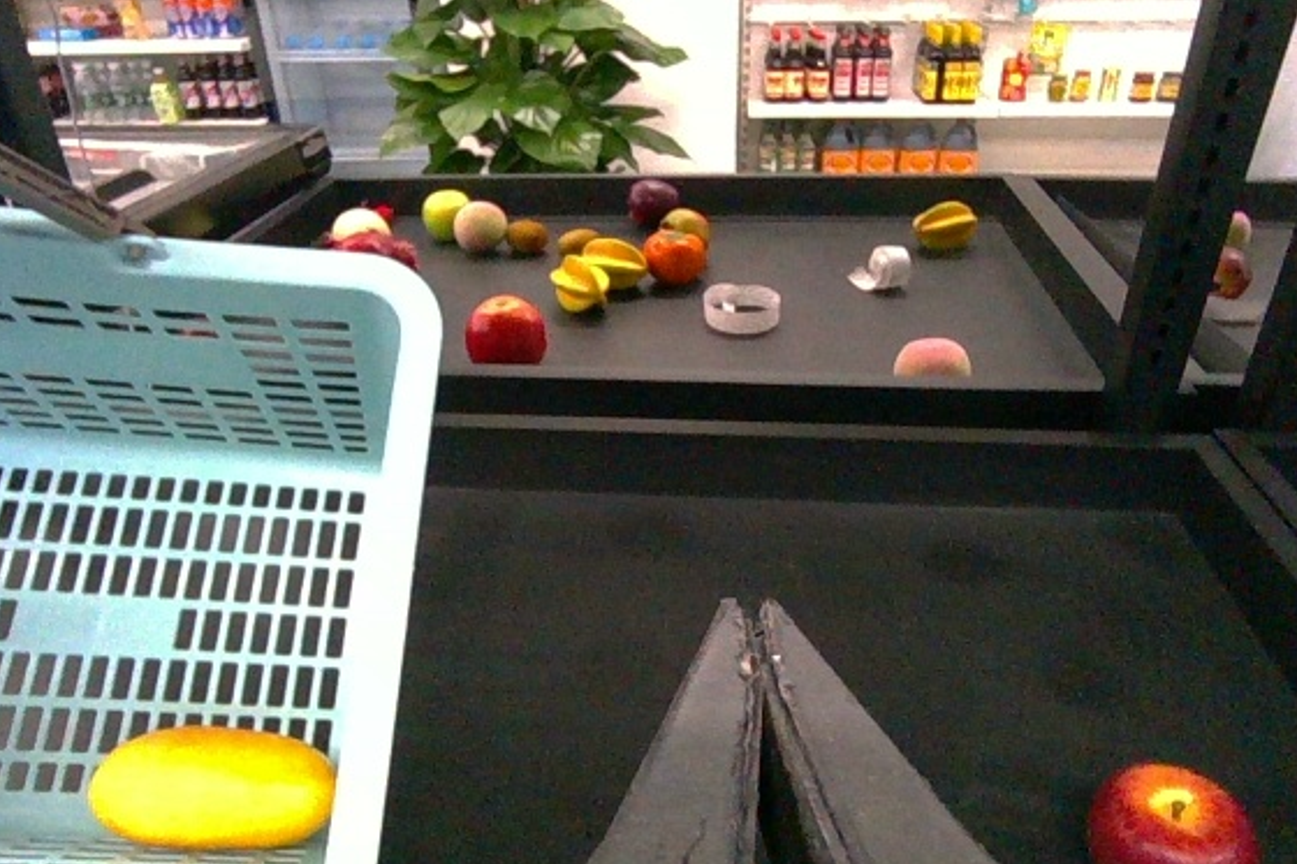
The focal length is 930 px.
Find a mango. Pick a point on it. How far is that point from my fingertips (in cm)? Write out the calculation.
Where the fingertips would meet: at (724, 623), depth ≈ 10.0 cm
Mango: at (209, 791), depth ≈ 43.1 cm
Ahead = object depth - fingertip depth = 43.1 - 10.0 = 33.1 cm
Right of the fingertips ≈ -21.6 cm
Down from the fingertips ≈ 15.4 cm
Total distance = sqrt(ahead^2 + right^2 + down^2) = sqrt(33.1^2 + (-21.6)^2 + 15.4^2) = 42.4 cm
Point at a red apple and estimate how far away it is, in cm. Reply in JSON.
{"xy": [1170, 839], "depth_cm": 49.2}
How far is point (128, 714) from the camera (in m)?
0.487
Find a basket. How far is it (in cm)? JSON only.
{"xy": [165, 547], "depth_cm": 52.7}
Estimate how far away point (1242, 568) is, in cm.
71.5
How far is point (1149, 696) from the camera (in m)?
0.643
